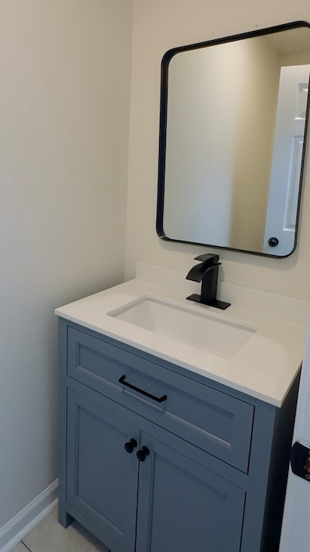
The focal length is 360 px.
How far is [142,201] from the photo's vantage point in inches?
62.9

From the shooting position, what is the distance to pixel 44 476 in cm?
158

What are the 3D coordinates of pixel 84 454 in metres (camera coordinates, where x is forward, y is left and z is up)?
(1.41, 0.26, -0.63)

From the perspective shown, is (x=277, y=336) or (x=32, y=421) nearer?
(x=277, y=336)

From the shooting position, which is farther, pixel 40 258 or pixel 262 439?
pixel 40 258

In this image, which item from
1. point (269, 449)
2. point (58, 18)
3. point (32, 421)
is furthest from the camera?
point (32, 421)

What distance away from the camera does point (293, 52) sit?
111 cm

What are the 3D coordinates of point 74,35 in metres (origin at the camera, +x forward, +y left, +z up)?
(1.20, 0.29, 0.87)

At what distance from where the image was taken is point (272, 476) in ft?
3.32

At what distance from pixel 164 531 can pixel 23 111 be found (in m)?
1.39

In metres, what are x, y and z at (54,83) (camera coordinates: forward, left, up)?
(1.18, 0.35, 0.68)

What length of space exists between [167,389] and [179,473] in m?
0.25

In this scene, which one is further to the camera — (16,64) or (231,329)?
(231,329)

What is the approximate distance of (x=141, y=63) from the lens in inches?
57.2

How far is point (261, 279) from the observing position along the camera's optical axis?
1348 mm

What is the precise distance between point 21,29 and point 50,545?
5.95ft

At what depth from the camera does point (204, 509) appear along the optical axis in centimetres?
112

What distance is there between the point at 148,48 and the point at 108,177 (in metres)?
0.57

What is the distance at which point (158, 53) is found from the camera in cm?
140

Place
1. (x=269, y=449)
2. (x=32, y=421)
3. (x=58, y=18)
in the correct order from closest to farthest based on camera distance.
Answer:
(x=269, y=449), (x=58, y=18), (x=32, y=421)

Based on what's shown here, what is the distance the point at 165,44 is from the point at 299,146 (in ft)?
2.30

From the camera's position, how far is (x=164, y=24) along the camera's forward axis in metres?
1.35

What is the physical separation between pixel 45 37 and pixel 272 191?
94 cm
